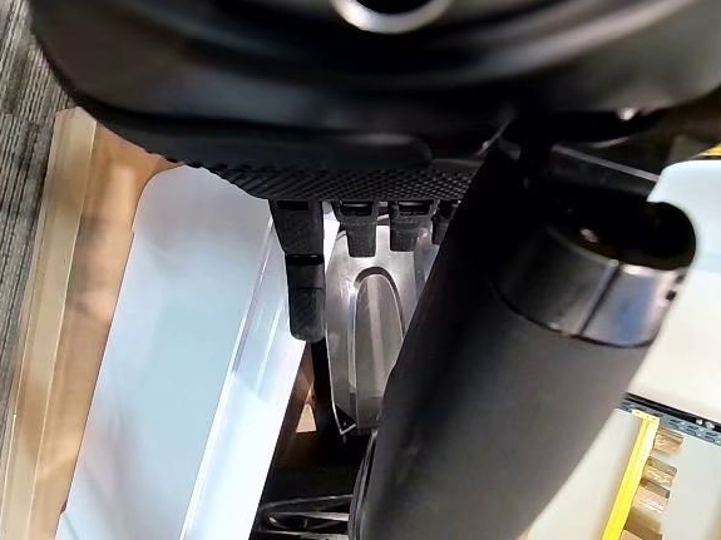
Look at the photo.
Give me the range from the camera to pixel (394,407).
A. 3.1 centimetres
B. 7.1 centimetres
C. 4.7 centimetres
B. 7.1 centimetres
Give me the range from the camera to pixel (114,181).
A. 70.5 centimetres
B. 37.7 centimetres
B. 37.7 centimetres
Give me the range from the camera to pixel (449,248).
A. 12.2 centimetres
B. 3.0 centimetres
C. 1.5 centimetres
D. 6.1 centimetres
D. 6.1 centimetres
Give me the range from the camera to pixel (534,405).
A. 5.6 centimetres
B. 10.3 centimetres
A. 5.6 centimetres
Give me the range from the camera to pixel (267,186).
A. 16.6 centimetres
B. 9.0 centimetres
B. 9.0 centimetres
